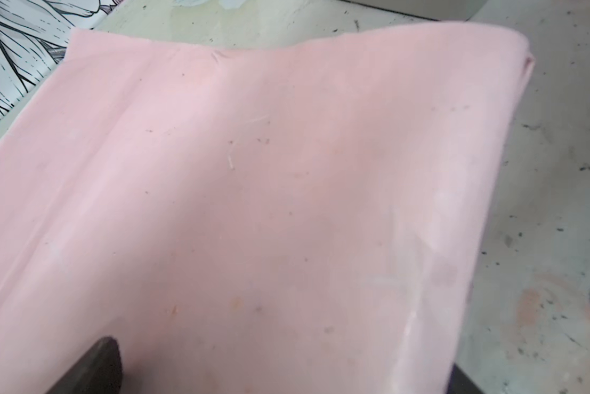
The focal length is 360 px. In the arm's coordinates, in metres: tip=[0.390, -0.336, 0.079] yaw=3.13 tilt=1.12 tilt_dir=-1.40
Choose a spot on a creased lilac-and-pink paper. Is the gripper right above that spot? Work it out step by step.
Creased lilac-and-pink paper: pixel (233, 210)
Spot straight below the gripper: (262, 363)
Offset right in the picture: about -0.003 m
Offset up in the picture: about 0.036 m
Picture right, in the arm's axes = (cos(yaw), sin(yaw)) = (cos(3.13), sin(3.13)) = (-1.000, 0.012)
Picture up, in the arm's axes = (-sin(yaw), cos(yaw)) = (-0.012, -1.000)
Move = offset right * picture right + offset up * picture up = -0.003 * (-1.000, 0.012) + 0.036 * (-0.012, -1.000) = (0.003, -0.036) m
Goal = tip + move = (0.390, -0.336) + (0.003, -0.036) = (0.393, -0.372) m
Length of the move = sqrt(0.003^2 + (-0.036)^2) = 0.036 m
Lined up (within 0.02 m)? 0.036 >= 0.02, so no
